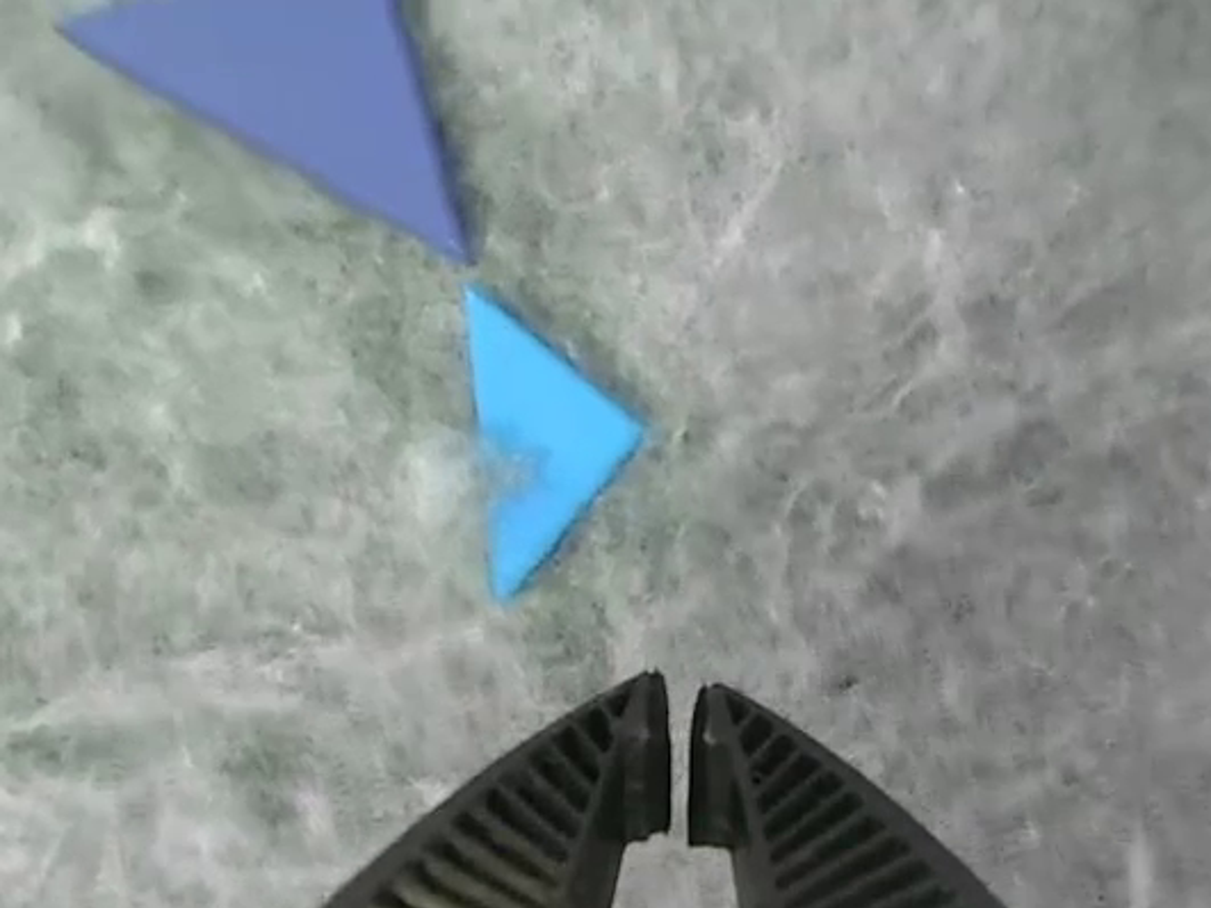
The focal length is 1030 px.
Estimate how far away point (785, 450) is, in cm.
16.1
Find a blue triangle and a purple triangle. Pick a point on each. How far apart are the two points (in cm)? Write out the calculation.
Blue triangle: at (537, 455), depth ≈ 15.5 cm
Purple triangle: at (297, 90), depth ≈ 15.1 cm
Gap in the image plane ≈ 6.3 cm
Depth gap = 15.5 − 15.1 = 0.4 cm
Total distance = √(gap in the image plane² + depth gap²) = √(6.3² + 0.4²) = 6.3 cm
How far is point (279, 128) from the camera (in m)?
0.151
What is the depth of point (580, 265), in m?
0.160
